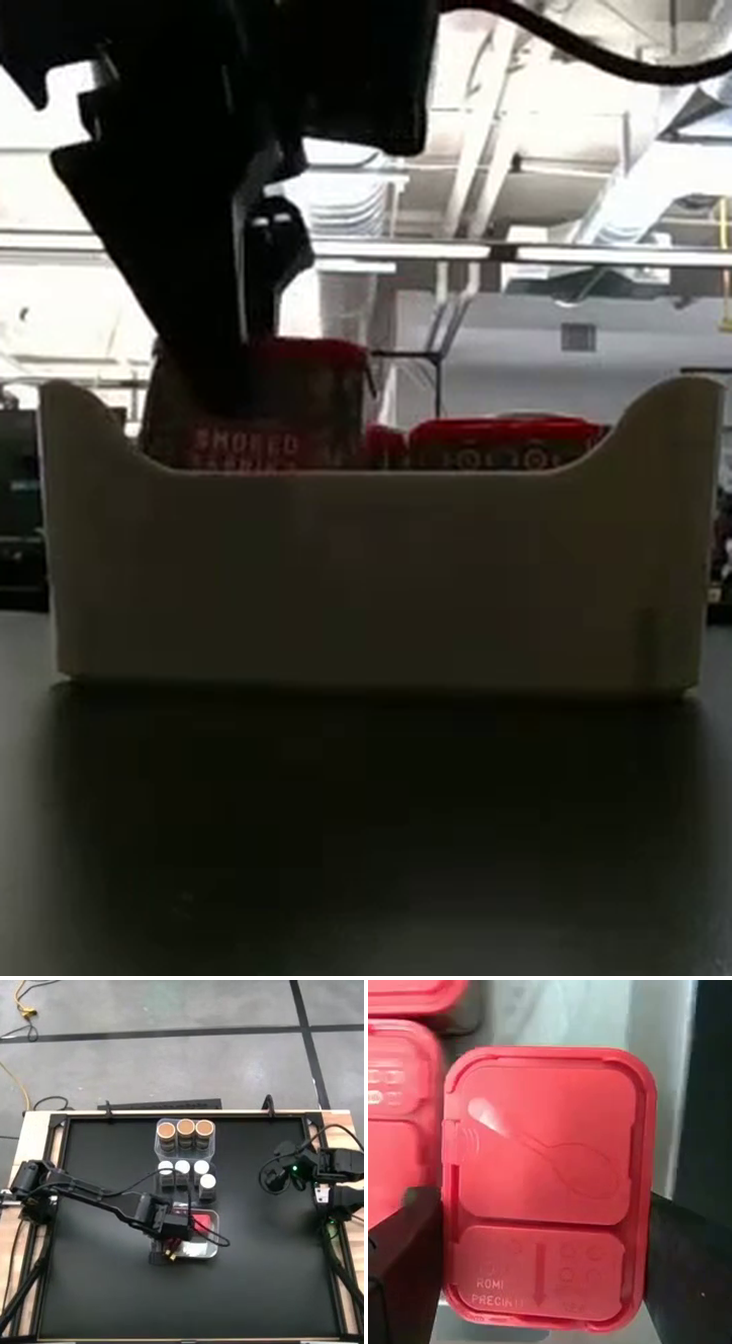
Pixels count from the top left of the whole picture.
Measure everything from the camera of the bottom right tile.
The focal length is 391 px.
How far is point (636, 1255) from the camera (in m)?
0.088
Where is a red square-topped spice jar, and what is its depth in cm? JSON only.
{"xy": [548, 1182], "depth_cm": 8.8}
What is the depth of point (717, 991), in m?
0.178
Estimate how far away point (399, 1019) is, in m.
0.105
